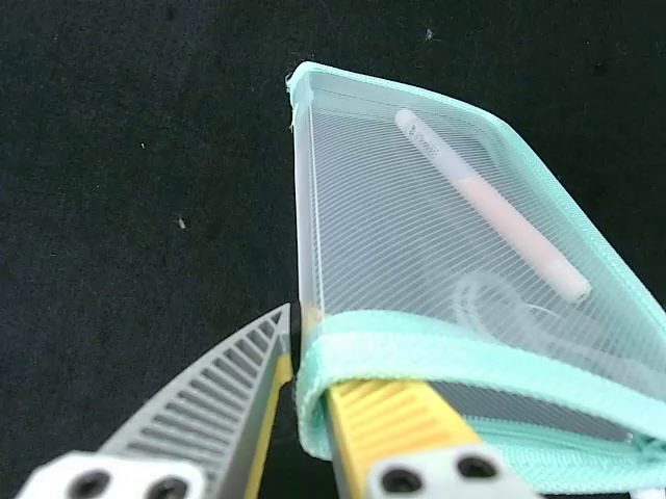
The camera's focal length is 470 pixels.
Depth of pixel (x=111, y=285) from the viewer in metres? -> 0.254 meters
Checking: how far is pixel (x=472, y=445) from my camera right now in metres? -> 0.077 meters
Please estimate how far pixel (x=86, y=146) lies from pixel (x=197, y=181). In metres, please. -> 0.059 meters
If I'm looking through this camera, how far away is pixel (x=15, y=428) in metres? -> 0.247 meters
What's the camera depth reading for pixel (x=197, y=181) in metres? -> 0.260 meters
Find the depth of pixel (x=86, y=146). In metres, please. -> 0.251 meters
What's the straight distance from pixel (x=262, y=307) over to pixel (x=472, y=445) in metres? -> 0.198 meters
